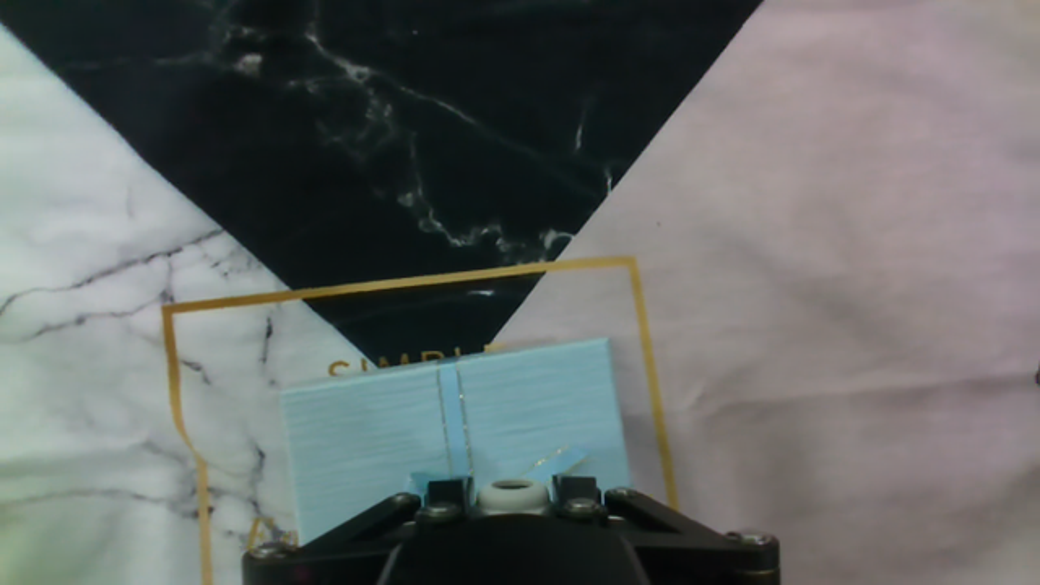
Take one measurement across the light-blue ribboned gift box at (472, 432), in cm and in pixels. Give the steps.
Actual size ≈ 15.4 cm
Endpoints: (291, 464), (618, 407)
Apparent size = √((618 - 291)² + (464 - 407)²) = 332 px
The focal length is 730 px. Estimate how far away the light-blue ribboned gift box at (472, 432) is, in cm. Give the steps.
Depth = focal length × actual size / apparent size = 730 × 15.4 / 332 = 33.9 cm
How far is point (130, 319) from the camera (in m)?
0.40
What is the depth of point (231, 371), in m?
0.40
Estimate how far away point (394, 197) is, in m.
0.41
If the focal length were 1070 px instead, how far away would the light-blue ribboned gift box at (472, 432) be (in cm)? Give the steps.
Depth = focal length × actual size / apparent size = 1070 × 15.4 / 332 = 49.6 cm
